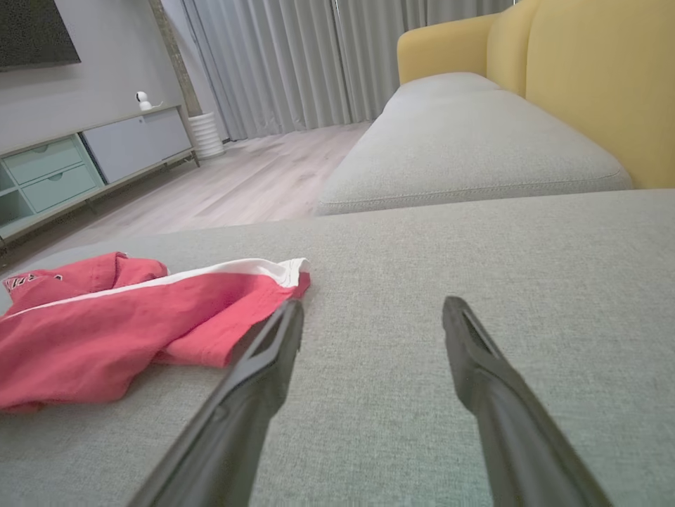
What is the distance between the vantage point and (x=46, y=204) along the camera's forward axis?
1.941 meters

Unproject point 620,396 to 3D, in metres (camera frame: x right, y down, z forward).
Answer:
(0.140, 0.070, 0.152)

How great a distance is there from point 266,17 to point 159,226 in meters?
2.646

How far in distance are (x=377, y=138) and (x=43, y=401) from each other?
857 millimetres

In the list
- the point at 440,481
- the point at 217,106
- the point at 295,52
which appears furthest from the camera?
the point at 217,106

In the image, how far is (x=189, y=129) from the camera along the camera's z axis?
123.91 inches

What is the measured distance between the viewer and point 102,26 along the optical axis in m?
2.682

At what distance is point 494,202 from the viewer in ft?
1.319

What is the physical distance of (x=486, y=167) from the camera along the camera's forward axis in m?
0.576

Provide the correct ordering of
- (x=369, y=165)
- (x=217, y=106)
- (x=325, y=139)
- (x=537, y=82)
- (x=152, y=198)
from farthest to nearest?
(x=217, y=106) → (x=325, y=139) → (x=152, y=198) → (x=537, y=82) → (x=369, y=165)

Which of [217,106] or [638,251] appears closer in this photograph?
[638,251]

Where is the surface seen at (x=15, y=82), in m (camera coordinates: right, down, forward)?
(-1.842, -0.981, 2.129)

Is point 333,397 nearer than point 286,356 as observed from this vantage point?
No

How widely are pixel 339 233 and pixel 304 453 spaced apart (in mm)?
245

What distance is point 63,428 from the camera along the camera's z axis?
0.222 metres

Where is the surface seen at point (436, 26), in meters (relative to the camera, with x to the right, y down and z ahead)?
(0.696, -1.591, 2.483)

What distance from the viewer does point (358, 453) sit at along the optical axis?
162mm

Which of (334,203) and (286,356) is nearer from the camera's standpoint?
(286,356)

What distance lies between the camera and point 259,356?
85mm

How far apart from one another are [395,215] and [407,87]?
2.030 m

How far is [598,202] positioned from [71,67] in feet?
10.280

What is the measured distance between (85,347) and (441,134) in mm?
735

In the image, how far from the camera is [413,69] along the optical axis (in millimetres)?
2584
